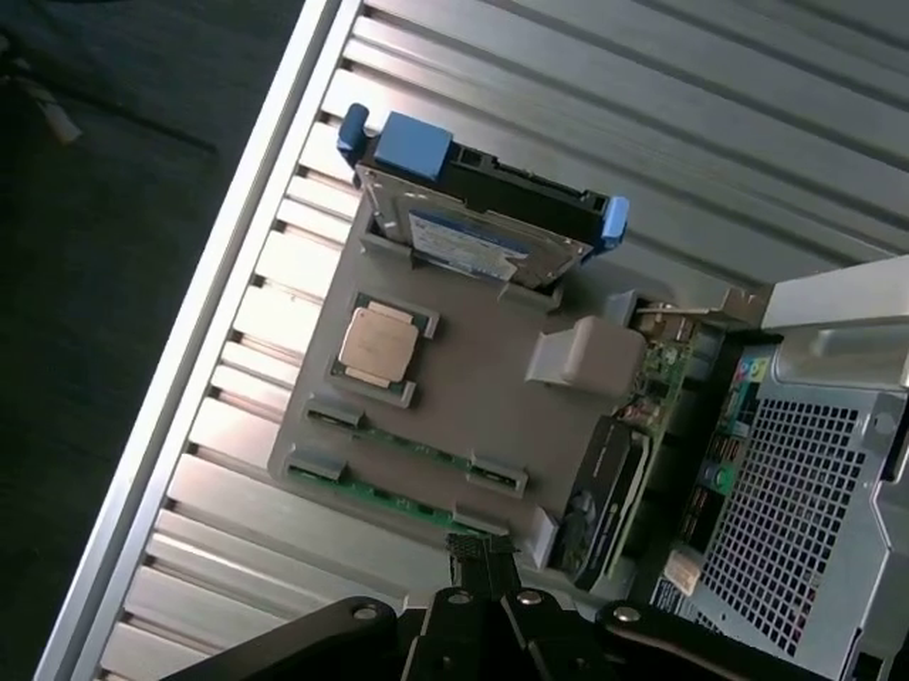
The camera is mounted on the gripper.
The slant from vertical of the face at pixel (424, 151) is 85°.
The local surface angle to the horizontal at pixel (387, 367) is 3°.
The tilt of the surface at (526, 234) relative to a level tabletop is 84°.
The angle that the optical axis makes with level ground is 87°.
